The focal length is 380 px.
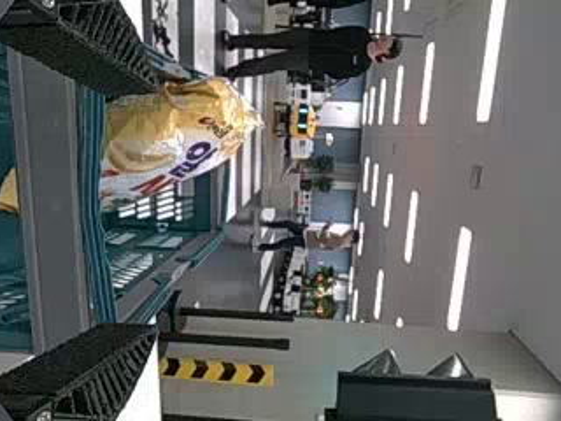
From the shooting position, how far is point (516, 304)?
298.9 cm

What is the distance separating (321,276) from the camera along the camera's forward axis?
10095 mm

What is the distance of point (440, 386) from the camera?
5.562ft

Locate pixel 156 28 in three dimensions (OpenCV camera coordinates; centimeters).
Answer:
(-72.9, -107.8, 228.2)

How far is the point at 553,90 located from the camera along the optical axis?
2655mm

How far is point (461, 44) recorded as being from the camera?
15.035ft

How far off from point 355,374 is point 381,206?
24.882 ft

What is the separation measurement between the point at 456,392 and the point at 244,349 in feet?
4.822

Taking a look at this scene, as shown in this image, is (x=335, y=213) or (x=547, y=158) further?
(x=335, y=213)

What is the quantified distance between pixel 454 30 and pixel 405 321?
4536mm

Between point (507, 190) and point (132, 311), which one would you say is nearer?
point (132, 311)

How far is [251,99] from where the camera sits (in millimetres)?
5137

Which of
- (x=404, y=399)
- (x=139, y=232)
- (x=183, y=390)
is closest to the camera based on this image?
(x=139, y=232)

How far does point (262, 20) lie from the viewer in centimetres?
562.3

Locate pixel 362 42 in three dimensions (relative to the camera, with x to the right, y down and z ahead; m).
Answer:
(0.828, -1.698, 3.789)

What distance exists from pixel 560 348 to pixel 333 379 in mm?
1527

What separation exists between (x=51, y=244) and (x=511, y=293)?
3596 millimetres

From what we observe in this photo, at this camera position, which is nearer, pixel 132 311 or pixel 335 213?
pixel 132 311

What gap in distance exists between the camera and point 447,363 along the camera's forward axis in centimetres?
188.4

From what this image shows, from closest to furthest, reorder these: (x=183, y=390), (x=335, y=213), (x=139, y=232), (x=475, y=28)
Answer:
(x=139, y=232) < (x=183, y=390) < (x=475, y=28) < (x=335, y=213)

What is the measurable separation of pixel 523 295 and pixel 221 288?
2.935 meters

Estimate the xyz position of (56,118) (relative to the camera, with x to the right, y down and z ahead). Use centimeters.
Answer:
(-11.7, -4.9, 20.6)

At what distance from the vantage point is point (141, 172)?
14.28 inches
